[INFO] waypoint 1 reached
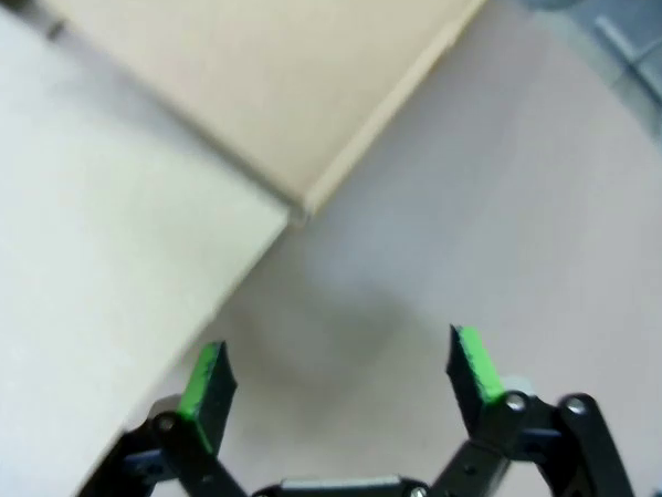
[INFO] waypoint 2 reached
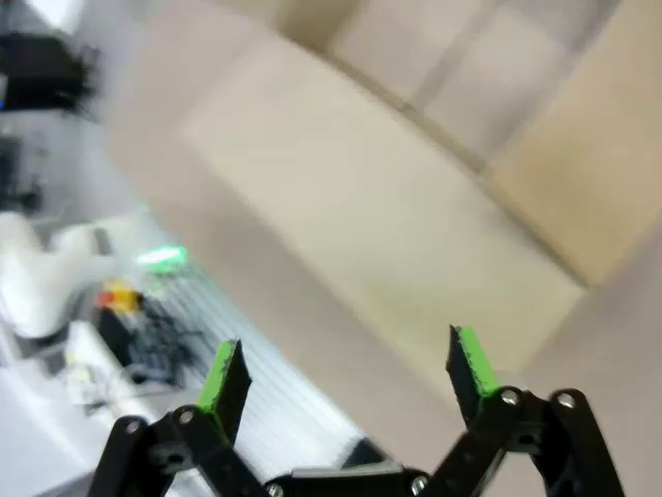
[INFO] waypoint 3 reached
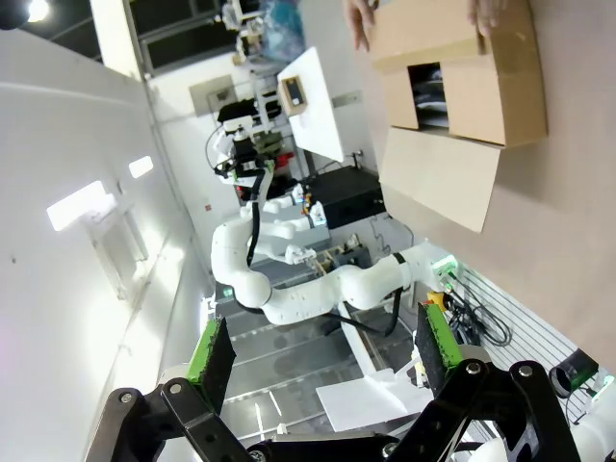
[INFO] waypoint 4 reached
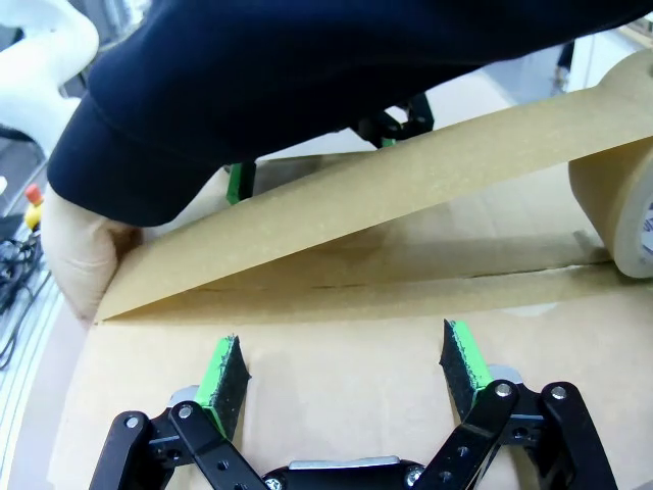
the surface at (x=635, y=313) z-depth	0.139 meters.
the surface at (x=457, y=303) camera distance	0.176 meters.
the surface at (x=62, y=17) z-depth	0.399 meters.
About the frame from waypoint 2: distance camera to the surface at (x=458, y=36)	0.316 meters.
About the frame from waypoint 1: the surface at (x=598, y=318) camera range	0.262 meters.
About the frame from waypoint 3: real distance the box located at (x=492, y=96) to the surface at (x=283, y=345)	4.600 meters.
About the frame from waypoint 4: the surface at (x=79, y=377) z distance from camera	0.149 meters.
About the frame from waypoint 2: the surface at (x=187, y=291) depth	0.774 meters.
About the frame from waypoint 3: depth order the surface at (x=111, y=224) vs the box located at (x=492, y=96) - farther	The surface at (x=111, y=224).
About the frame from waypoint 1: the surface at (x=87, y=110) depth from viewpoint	0.120 meters.
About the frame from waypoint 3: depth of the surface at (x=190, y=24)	5.589 meters.
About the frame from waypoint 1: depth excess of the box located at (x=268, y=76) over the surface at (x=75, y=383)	0.038 meters.
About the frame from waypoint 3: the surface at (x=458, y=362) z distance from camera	0.101 meters.
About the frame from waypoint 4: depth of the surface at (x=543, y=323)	0.151 meters.
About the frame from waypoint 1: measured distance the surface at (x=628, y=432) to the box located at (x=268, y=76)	0.392 meters.
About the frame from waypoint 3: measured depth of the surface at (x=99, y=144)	3.274 meters.
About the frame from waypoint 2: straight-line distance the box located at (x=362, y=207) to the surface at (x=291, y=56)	0.151 meters.
